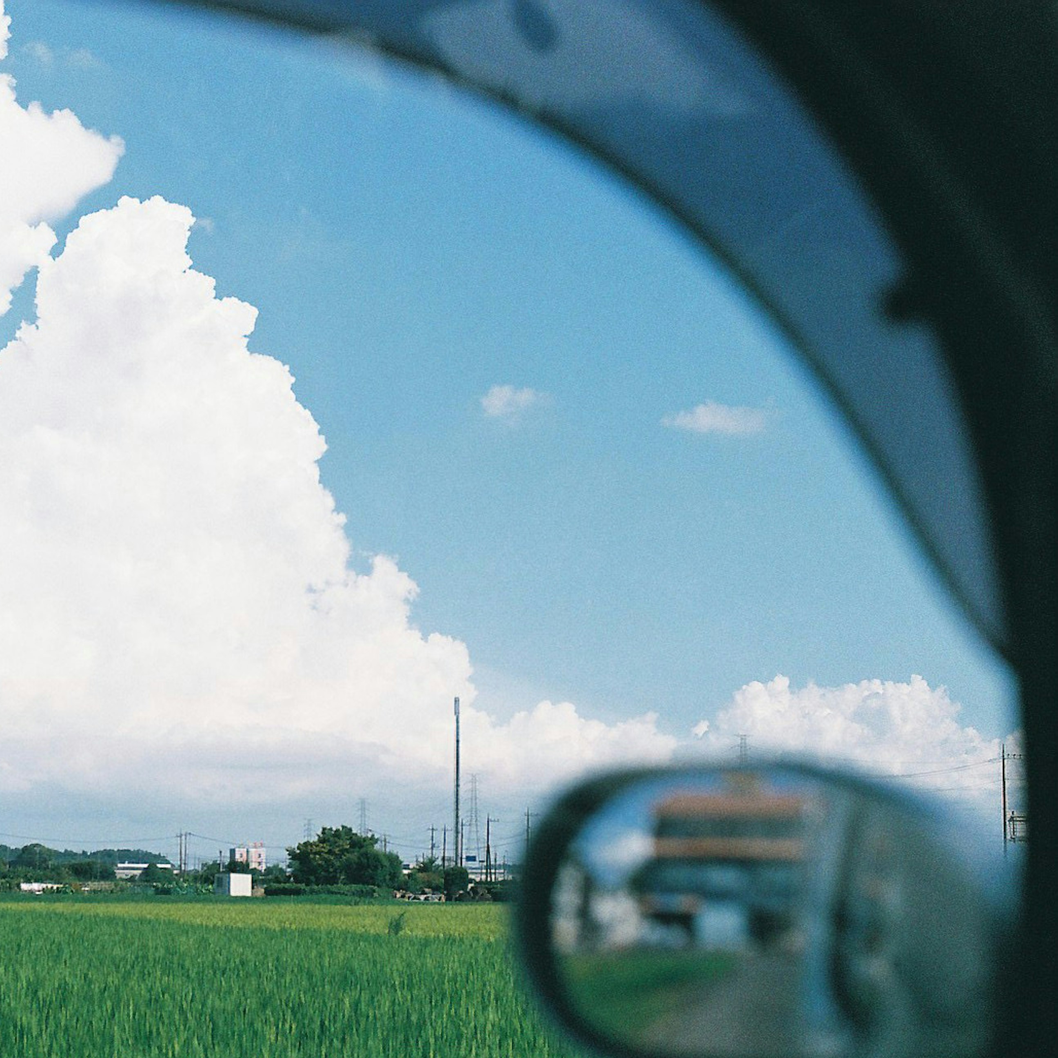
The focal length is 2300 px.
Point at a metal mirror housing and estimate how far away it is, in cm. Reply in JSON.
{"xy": [765, 927], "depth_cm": 106.9}
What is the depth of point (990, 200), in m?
1.079
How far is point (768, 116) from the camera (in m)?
1.083
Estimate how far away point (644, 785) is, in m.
1.070
